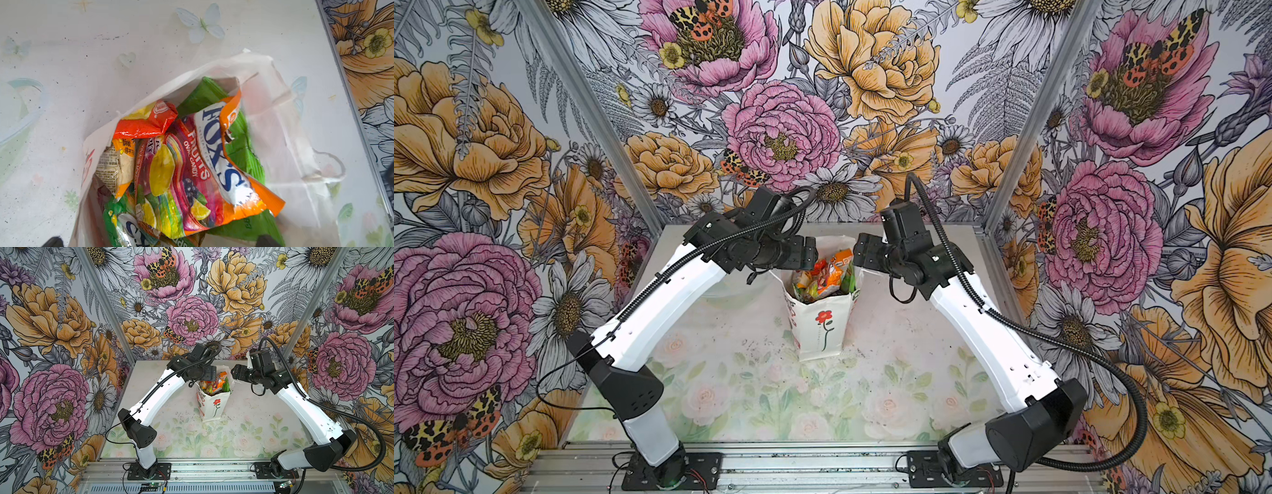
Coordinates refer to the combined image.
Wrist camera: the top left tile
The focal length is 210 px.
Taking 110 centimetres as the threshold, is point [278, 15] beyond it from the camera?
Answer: No.
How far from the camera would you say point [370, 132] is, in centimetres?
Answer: 65.4 centimetres.
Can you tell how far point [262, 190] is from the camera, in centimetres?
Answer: 16.6 centimetres.
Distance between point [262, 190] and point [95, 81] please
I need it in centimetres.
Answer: 33.8 centimetres.
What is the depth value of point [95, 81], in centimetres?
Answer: 37.6 centimetres.
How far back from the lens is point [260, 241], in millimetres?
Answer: 100 millimetres.
